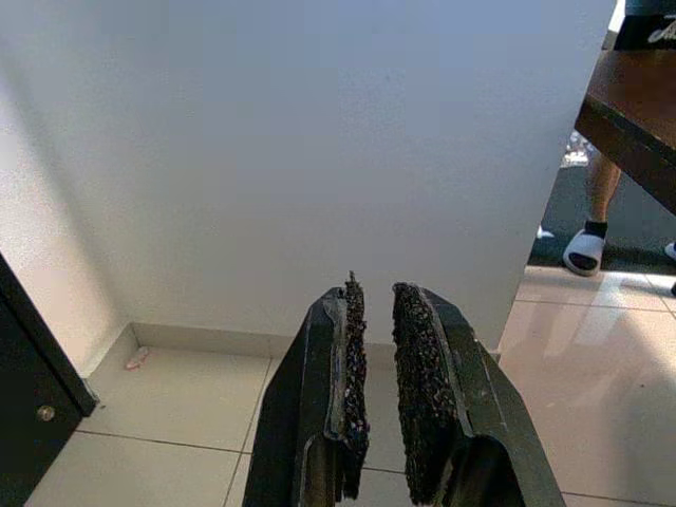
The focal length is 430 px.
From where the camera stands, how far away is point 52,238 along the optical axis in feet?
2.76

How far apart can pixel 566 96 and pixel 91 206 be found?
2.925ft

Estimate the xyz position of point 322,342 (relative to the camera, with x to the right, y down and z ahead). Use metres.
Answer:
(-0.003, 0.018, 0.081)

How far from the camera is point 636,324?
1092 mm

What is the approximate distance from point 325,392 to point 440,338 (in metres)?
0.03

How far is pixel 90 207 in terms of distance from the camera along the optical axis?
87.5 cm

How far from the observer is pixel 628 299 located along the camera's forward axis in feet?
3.81

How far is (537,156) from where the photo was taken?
70.1cm

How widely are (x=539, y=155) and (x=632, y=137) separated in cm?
14.1

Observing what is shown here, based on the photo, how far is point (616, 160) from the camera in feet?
2.02

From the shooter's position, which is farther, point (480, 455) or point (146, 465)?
point (146, 465)

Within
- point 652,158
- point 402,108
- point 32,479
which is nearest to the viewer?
point 652,158

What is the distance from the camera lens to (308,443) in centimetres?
6.5

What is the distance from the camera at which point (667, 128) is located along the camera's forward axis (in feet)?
1.81

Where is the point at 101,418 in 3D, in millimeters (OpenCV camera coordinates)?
(-523, 379, 945)

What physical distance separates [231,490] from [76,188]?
2.202 feet

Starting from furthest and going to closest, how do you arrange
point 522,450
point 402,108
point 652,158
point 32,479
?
point 32,479 → point 402,108 → point 652,158 → point 522,450

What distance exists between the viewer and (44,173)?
81.7 cm

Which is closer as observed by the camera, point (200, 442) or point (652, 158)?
point (652, 158)

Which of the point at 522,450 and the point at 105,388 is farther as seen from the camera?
the point at 105,388

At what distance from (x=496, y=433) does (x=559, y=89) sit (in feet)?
2.30

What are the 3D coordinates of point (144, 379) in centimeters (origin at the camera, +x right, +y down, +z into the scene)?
(-46.1, 31.5, 101.8)

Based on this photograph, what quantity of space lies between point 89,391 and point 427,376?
1.08 m
